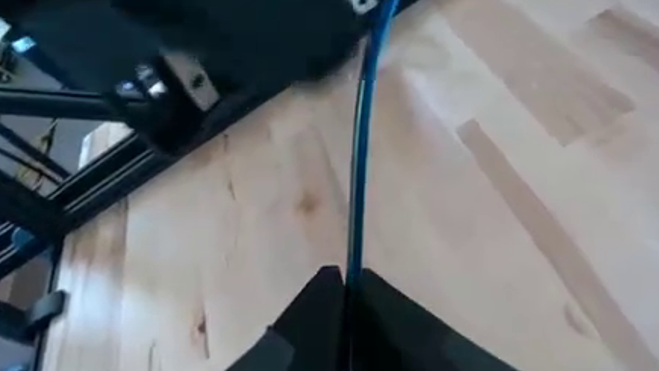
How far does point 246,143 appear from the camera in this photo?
0.463 metres

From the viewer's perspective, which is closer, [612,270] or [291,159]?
[612,270]

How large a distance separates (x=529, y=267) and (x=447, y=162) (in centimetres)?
9.3

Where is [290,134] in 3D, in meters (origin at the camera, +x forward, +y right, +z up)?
(0.436, -0.036, 0.045)

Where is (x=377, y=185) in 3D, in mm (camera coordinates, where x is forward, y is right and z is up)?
(349, 33, 0)

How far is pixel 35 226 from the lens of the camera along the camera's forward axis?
520 mm

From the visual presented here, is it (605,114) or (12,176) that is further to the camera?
(12,176)

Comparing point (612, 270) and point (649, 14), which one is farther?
point (649, 14)

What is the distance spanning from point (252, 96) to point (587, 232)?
326 mm

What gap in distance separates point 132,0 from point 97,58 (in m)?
0.031

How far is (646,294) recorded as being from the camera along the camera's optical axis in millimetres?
229

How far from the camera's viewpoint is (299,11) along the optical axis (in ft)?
0.253

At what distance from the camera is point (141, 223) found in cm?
47.6

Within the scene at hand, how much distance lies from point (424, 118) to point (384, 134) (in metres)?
0.032

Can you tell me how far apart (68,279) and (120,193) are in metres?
0.104

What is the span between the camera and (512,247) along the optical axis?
0.898ft

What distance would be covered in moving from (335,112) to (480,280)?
0.204 meters

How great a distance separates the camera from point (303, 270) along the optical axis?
338 millimetres

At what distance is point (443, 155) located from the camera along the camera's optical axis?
0.336 metres

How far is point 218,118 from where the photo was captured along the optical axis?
492mm

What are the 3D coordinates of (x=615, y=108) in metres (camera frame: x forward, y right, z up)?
(0.293, 0.164, 0.044)

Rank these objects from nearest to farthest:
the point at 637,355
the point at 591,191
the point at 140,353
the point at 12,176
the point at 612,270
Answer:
the point at 637,355 → the point at 612,270 → the point at 591,191 → the point at 140,353 → the point at 12,176

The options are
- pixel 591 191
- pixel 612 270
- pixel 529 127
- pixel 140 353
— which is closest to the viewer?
pixel 612 270
